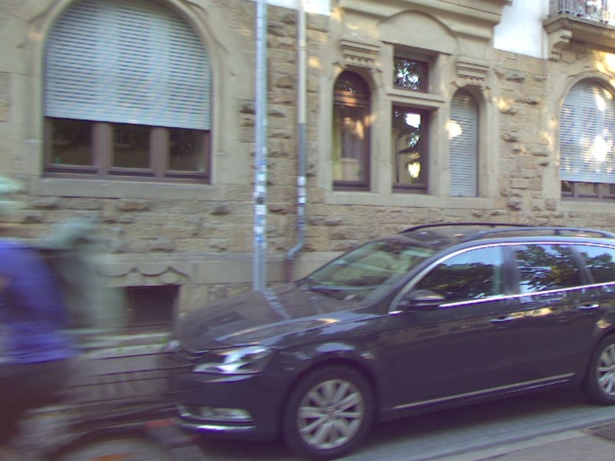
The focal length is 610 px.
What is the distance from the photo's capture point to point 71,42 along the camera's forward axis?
7313mm

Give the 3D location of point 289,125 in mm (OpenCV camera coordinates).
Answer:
(-208, -1298, 7985)

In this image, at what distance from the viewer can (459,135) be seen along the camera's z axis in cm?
925

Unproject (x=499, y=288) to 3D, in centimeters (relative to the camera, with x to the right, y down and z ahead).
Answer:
(153, 45, 473)

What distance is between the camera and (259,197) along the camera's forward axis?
761cm

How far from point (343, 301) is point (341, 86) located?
5302 millimetres

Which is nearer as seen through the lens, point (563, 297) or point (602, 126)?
point (563, 297)

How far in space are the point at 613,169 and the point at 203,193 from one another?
739cm

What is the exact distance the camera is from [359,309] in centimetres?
431

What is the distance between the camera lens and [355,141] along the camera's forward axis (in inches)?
357

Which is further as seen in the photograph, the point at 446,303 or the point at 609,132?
the point at 609,132

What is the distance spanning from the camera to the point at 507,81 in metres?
9.26

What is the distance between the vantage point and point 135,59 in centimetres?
755

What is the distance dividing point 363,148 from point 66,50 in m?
3.78

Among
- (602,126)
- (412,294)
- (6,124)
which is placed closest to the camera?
(412,294)

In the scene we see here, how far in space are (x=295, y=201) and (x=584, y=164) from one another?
5.56 metres

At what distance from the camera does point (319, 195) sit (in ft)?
26.6

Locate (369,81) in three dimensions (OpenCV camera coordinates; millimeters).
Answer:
(880, -1999, 8518)

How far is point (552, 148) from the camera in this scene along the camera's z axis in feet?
31.7

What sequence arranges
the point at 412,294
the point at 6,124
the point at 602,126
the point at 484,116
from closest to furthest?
the point at 412,294 < the point at 6,124 < the point at 484,116 < the point at 602,126

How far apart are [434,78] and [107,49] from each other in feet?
14.3

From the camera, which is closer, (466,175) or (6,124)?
(6,124)

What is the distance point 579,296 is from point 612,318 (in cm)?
38
